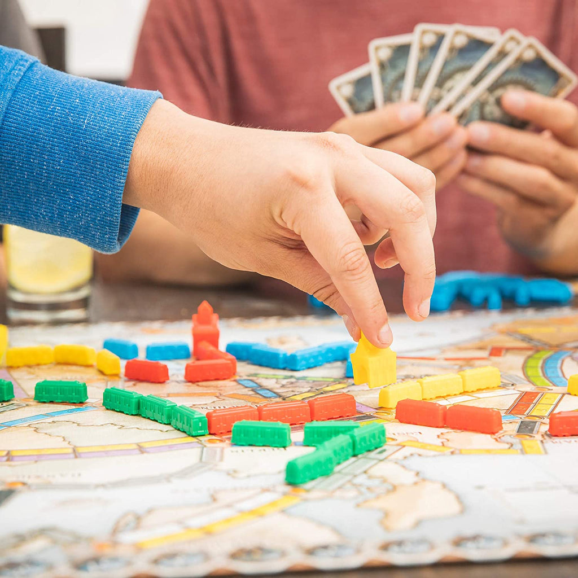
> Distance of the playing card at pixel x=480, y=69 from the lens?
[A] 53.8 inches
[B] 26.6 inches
B
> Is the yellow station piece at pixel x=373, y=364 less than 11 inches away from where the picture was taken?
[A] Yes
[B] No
B
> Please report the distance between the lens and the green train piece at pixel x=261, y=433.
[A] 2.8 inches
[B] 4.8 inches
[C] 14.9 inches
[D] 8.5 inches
C
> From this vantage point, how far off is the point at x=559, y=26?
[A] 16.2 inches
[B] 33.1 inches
B
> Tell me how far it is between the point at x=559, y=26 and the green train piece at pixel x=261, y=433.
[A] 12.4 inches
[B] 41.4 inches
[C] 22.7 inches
C
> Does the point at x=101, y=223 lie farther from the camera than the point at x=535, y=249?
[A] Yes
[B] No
B
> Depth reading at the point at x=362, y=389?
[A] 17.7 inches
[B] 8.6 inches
A
